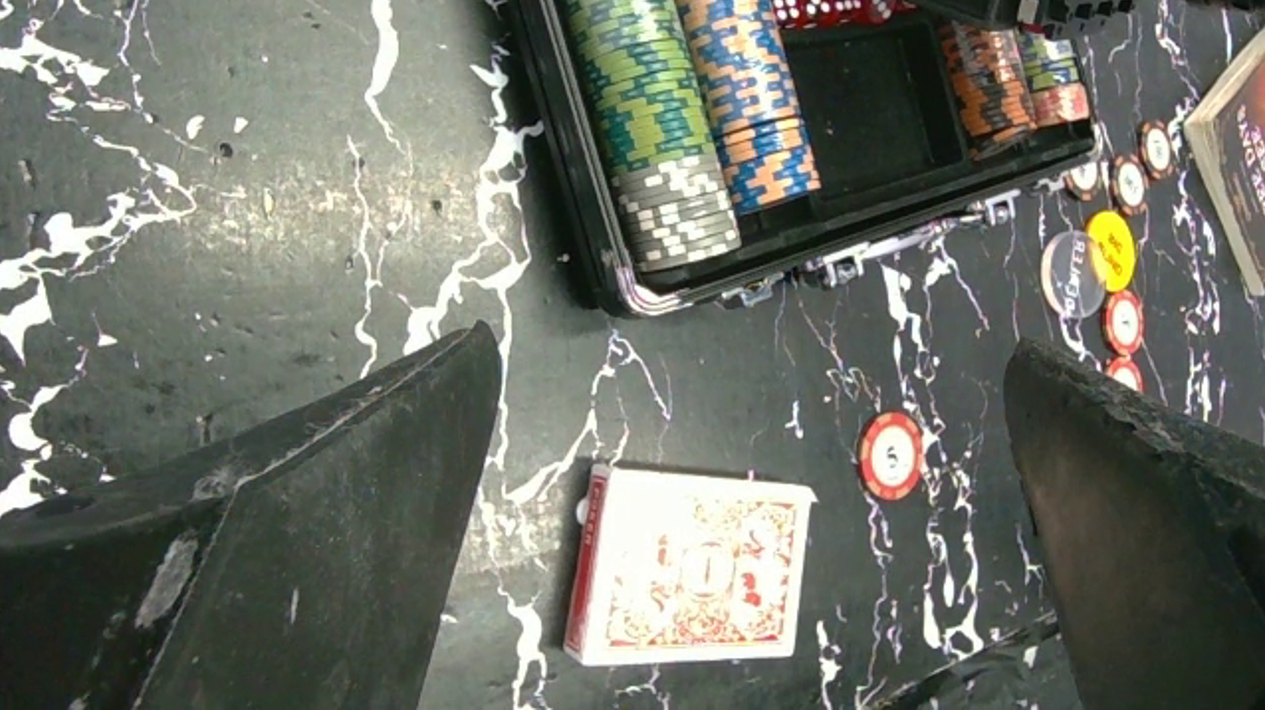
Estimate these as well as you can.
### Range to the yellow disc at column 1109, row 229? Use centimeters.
52.1cm.

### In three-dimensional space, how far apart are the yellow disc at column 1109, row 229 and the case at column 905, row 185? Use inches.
8.0in.

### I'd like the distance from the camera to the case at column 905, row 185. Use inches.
15.1in.

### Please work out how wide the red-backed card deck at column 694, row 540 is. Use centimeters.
6.4cm.

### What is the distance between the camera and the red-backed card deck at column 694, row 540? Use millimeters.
315mm.

